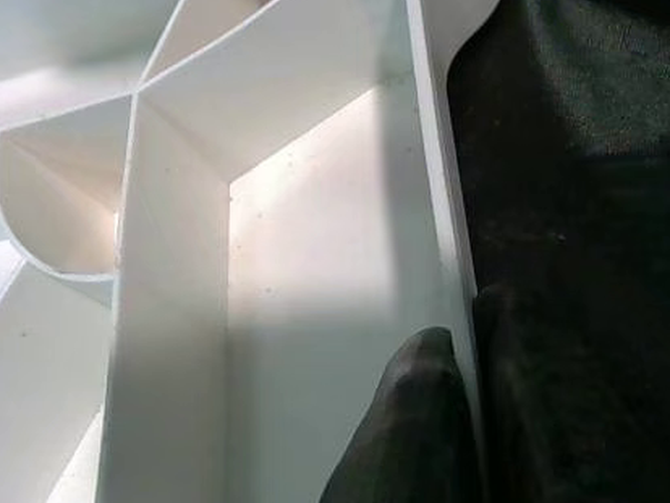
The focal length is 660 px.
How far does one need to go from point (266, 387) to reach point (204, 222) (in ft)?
0.14

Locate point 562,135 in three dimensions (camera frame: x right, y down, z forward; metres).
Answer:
(0.046, -0.023, 0.128)

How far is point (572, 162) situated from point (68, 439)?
0.414 feet

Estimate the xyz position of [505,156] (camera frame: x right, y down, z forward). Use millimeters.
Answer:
(34, -19, 130)

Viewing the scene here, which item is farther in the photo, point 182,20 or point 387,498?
point 182,20

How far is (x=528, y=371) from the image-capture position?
2.70 inches

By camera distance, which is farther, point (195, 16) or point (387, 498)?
point (195, 16)

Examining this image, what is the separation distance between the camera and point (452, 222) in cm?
9.9

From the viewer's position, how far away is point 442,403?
0.226ft

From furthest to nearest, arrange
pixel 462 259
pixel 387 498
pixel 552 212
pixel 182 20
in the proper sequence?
1. pixel 182 20
2. pixel 552 212
3. pixel 462 259
4. pixel 387 498

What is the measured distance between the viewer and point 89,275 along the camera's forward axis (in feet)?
0.47

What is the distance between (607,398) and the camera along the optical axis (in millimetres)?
66

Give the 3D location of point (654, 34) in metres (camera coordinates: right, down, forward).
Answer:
(0.066, -0.045, 0.130)

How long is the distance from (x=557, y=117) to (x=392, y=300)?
0.05 meters

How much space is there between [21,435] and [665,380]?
0.429ft

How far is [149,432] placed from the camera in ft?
0.39

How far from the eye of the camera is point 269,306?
147 millimetres

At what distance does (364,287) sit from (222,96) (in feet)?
0.18

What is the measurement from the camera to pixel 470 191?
13.0cm

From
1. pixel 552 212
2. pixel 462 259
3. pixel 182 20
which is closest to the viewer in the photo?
pixel 462 259

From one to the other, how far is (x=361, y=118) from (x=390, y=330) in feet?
0.18

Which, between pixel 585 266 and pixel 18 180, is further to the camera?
pixel 18 180

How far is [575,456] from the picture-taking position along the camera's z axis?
0.192 ft
